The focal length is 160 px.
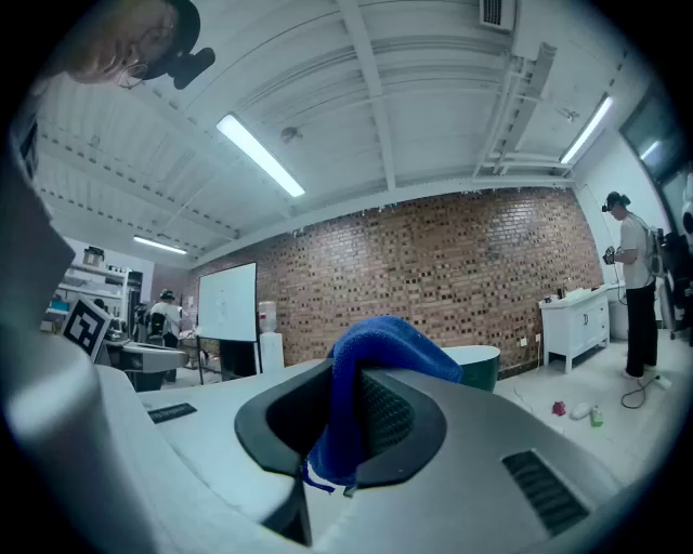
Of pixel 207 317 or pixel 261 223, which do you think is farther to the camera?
pixel 261 223

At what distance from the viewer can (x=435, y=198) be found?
246.7 cm

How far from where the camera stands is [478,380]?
1220 millimetres

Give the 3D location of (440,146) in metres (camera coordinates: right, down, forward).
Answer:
(1.557, -2.113, 2.035)

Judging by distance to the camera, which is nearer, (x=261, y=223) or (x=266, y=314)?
(x=266, y=314)

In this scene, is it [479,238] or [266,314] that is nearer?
[479,238]

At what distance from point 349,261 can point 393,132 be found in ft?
6.96

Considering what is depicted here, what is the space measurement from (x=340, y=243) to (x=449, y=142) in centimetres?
254.4

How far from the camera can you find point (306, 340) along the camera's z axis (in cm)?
271.6

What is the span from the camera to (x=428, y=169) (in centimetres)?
252.7

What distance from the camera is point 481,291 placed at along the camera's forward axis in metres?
2.00

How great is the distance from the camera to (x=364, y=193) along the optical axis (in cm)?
302.3

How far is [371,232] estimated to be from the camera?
2720 mm

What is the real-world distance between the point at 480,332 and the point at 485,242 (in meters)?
1.37

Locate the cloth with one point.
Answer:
[344, 406]

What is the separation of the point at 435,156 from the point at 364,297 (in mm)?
2710

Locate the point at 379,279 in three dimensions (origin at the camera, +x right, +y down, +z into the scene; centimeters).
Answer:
(54.7, 5.3, 252.2)

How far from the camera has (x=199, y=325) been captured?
235.5 centimetres
